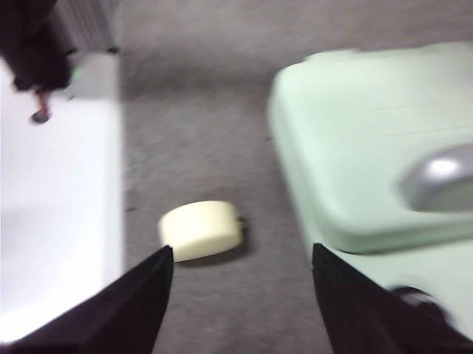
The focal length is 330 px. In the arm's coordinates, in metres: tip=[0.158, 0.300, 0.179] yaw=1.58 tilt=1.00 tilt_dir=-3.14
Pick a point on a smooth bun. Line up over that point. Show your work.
Smooth bun: at (201, 229)
Spot straight below the gripper: (237, 337)
Offset right in the image ~ -0.029 m
Offset up in the image ~ 0.066 m
Image right, in the arm's axes = (cos(yaw), sin(yaw)) = (cos(1.58), sin(1.58)) = (-0.009, 1.000)
Image up, in the arm's axes = (-sin(yaw), cos(yaw)) = (-1.000, -0.009)
Move = offset right * image right + offset up * image up = -0.029 * (-0.009, 1.000) + 0.066 * (-1.000, -0.009) = (-0.066, -0.030) m
Target = tip + move = (0.158, 0.300) + (-0.066, -0.030) = (0.092, 0.270) m
Distance to move = sqrt((-0.066)**2 + (-0.030)**2) = 0.072 m
Lined up before moving (within 0.02 m)? 0.072 >= 0.02, so no
